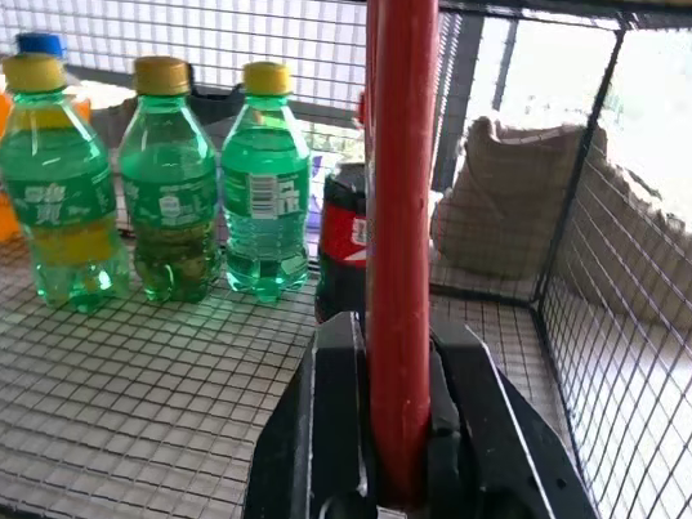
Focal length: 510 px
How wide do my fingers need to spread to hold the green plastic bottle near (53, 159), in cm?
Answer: 5.7
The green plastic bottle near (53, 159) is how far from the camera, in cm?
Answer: 29.2
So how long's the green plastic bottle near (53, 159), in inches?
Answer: 6.0
